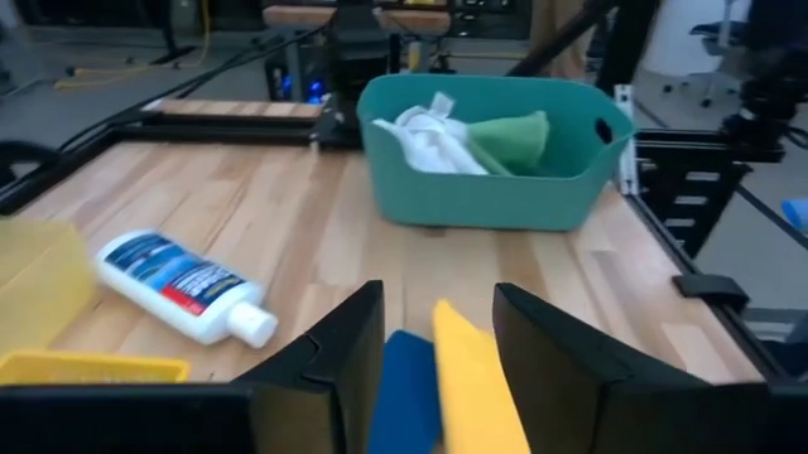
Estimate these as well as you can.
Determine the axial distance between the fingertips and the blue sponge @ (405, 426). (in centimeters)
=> 10.2 cm in the pointing direction.
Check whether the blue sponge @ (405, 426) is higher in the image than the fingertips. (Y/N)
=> N.
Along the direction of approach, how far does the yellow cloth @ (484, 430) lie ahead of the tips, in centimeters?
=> Still 9.0 cm.
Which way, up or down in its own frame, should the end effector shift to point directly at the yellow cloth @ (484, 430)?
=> Shift down.
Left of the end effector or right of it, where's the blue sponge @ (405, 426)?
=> Left, that's it.
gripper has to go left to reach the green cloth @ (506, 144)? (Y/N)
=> N
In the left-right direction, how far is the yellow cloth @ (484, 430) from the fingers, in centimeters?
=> Probably 3.6 cm to the right.
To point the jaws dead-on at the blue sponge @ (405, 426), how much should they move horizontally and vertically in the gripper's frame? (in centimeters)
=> Go 1.1 cm to the left and 14.8 cm down.
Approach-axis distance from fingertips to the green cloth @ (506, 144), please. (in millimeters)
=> Approx. 391 mm.
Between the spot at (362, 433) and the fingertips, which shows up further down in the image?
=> The spot at (362, 433) is further down in the image.
